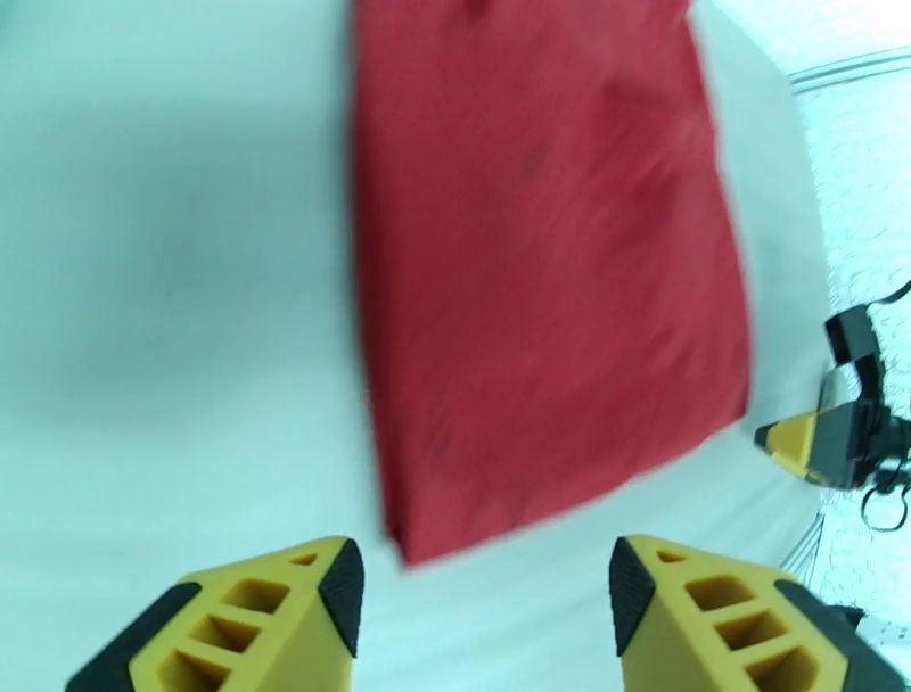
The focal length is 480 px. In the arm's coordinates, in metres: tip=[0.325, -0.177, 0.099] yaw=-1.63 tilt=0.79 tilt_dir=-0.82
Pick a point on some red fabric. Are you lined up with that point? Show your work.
Red fabric: at (555, 313)
Where the gripper would land if lowered vertically: (330, 481)
Offset right in the image: about 0.104 m
Offset up in the image: about 0.069 m
Image right, in the arm's axes = (cos(yaw), sin(yaw)) = (cos(-1.63), sin(-1.63)) = (-0.059, -0.998)
Image up, in the arm's axes = (-sin(yaw), cos(yaw)) = (0.998, -0.059)
Move = offset right * image right + offset up * image up = 0.104 * (-0.059, -0.998) + 0.069 * (0.998, -0.059) = (0.063, -0.108) m
Goal = tip + move = (0.325, -0.177) + (0.063, -0.108) = (0.388, -0.285) m
Length of the move = sqrt(0.063^2 + (-0.108)^2) = 0.125 m
Lined up (within 0.02 m)? 0.125 >= 0.02, so no
